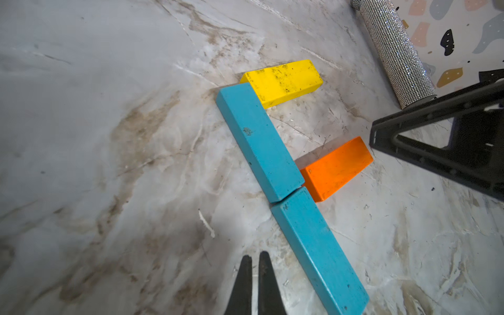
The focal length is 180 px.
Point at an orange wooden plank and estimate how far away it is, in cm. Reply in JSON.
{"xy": [329, 172], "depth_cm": 14.8}
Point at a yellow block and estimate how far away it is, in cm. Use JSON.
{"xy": [279, 83], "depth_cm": 15.4}
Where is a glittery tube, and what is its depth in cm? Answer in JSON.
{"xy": [410, 81], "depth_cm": 25.2}
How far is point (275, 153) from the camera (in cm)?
13.0
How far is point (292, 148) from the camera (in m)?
0.158
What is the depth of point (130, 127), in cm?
11.0
